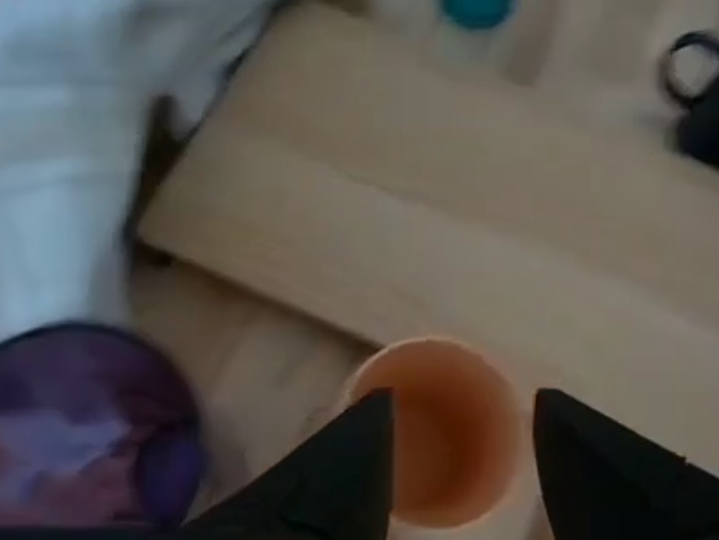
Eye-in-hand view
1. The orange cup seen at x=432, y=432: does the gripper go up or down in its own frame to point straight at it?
Down
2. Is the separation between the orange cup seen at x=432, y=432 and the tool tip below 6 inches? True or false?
False
